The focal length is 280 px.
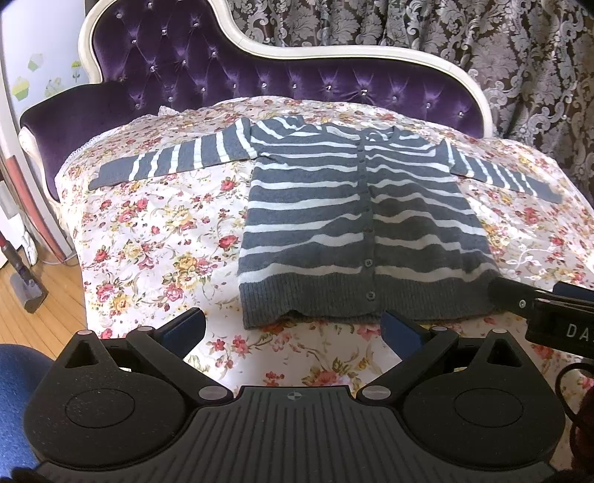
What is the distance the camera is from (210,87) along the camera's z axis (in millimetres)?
692

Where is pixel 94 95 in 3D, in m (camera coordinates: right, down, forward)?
(-0.549, -0.427, 0.528)

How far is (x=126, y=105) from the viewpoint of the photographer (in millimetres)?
626

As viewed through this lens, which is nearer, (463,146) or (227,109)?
(463,146)

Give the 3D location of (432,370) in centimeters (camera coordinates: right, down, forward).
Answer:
(4.2, 3.7, 7.1)

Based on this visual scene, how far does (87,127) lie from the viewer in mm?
525

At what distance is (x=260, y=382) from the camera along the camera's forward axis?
0.617 feet

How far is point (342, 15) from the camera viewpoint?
534 millimetres

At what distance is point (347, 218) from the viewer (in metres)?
0.302

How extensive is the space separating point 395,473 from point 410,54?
0.819 metres

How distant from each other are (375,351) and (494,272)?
171mm

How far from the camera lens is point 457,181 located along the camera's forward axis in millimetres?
397

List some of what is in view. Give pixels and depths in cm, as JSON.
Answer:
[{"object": "purple tufted headboard", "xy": [208, 71], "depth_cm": 66.2}, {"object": "floral bedspread", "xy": [156, 238], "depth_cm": 31.9}]

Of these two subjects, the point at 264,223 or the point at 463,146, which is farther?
the point at 463,146

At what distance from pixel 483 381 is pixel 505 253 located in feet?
1.061

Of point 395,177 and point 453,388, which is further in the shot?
point 395,177

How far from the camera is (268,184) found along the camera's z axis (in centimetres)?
35.7

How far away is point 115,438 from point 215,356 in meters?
0.171
